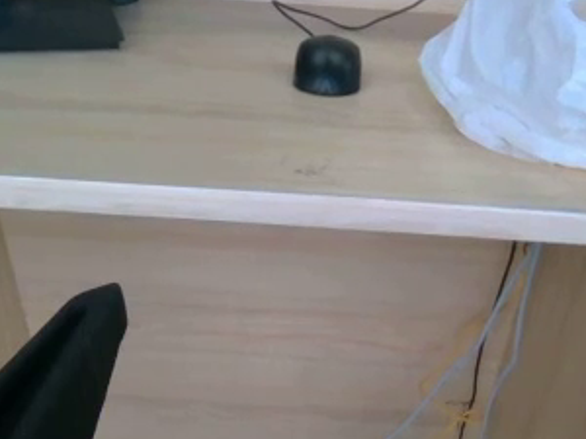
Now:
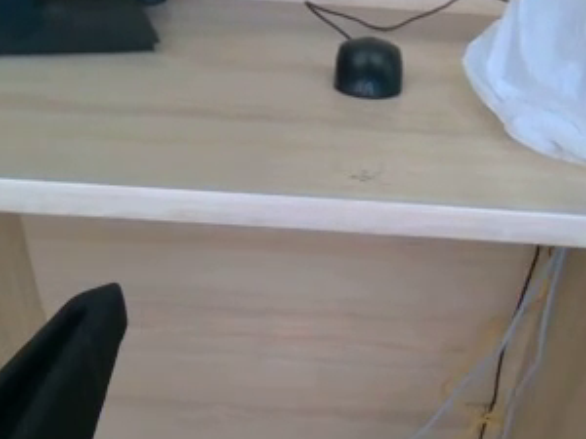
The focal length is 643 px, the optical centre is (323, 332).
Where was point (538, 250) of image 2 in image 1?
[513, 247]
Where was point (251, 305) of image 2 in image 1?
[229, 303]
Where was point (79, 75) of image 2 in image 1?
[41, 72]
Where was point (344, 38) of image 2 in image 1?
[307, 36]
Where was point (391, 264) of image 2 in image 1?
[368, 263]
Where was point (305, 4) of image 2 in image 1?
[273, 4]
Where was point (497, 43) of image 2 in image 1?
[452, 41]
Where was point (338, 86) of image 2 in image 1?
[297, 84]
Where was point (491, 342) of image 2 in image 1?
[468, 341]
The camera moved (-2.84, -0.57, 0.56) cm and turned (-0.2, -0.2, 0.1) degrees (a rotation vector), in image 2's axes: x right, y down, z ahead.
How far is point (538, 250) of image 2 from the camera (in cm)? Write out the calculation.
Same point in image 1: (513, 247)
Lens distortion: small
Without the rotation = (513, 247) rotated by (0.2, 0.2, -0.1) degrees = (515, 244)
Shift in x = 515 - 538 = -23 px
Pixels from centre = 515 - 323 = 192 px
Depth = (focal length · move right - pixels from centre · move ahead) / shift = (643 · (-2.84) - 192 · 0.56) / (-23) = (-1826.12 - 107.52) / (-23) = -1933.64 / (-23) = 84.1 cm
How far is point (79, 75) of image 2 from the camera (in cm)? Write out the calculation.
Same point in image 1: (41, 72)
Lens distortion: small
Without the rotation = (41, 72) rotated by (0.2, 0.2, -0.1) degrees = (43, 70)
Shift in x = 43 - 79 = -36 px
Pixels from centre = 43 - 323 = -280 px
Depth = (focal length · move right - pixels from centre · move ahead) / shift = (643 · (-2.84) - (-280) · 0.56) / (-36) = (-1826.12 - (-156.8)) / (-36) = -1669.32 / (-36) = 46.4 cm
